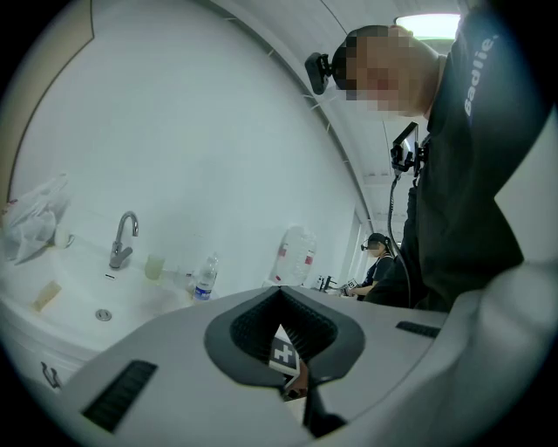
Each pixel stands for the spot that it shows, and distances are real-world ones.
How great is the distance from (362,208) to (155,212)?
345.8 cm

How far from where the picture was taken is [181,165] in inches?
21.23

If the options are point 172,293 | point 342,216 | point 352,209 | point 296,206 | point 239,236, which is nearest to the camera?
point 172,293

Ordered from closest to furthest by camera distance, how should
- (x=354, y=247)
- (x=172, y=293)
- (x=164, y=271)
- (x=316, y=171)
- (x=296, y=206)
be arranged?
1. (x=172, y=293)
2. (x=164, y=271)
3. (x=296, y=206)
4. (x=316, y=171)
5. (x=354, y=247)

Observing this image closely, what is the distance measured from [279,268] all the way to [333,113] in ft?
6.033

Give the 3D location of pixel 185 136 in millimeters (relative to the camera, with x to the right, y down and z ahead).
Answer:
(-482, -451, 522)

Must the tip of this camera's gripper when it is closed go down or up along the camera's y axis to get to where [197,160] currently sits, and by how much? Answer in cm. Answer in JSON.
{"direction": "up", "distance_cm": 38.9}

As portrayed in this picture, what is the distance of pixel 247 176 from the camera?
0.805 meters

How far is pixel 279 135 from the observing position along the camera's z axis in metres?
0.953

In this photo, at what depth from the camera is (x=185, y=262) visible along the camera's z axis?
590 millimetres

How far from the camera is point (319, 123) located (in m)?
1.359

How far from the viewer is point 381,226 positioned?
10.731ft

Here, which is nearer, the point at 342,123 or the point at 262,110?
the point at 262,110

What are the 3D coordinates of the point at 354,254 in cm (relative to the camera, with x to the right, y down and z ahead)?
(191.4, 77.3, 302.2)

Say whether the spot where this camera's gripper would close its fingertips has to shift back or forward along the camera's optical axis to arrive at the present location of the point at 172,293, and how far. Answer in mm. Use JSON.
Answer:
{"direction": "forward", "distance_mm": 340}

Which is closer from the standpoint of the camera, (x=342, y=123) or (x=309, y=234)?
(x=309, y=234)

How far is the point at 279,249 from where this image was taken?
105.6cm

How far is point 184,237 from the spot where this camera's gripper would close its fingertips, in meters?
0.680

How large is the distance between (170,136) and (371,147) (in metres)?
2.375

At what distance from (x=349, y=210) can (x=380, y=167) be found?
3.164 ft

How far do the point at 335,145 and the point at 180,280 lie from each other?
2.244 m

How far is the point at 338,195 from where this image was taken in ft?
5.885

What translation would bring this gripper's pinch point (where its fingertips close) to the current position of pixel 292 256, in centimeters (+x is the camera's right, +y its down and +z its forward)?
(9.4, 18.5, 84.4)

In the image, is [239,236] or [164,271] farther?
[239,236]

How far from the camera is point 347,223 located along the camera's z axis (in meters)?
2.130

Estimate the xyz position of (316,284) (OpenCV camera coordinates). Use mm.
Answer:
(469, 757, 1537)

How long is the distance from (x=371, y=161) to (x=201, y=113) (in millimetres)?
2412
